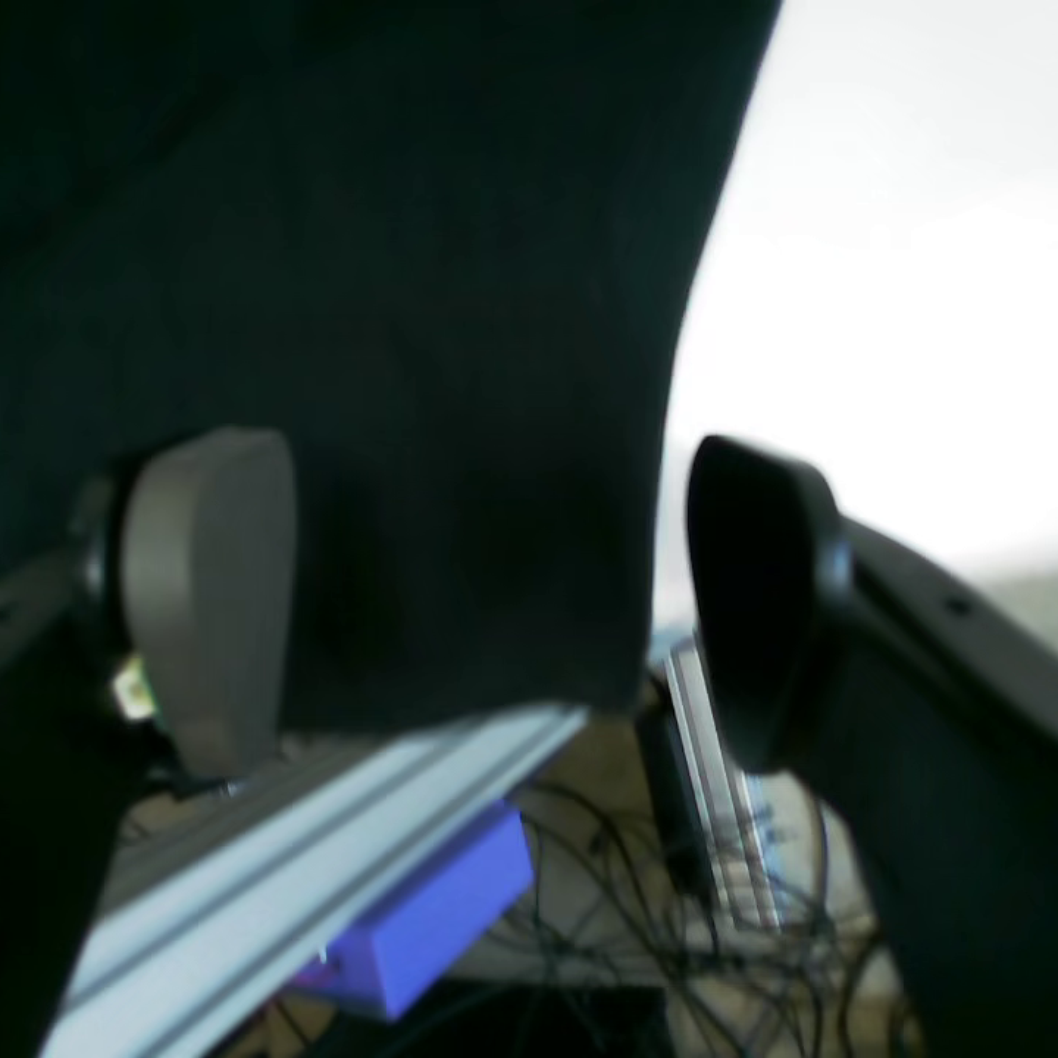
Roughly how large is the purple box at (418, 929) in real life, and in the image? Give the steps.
Real span ≈ 12.0 cm
Edge pixels: (338, 1005), (522, 832)
Span in the image = sqrt((522 - 338)^2 + (1005 - 832)^2) = 253 px
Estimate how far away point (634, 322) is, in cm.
19.4
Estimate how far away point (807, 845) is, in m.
0.86
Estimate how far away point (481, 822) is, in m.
0.40
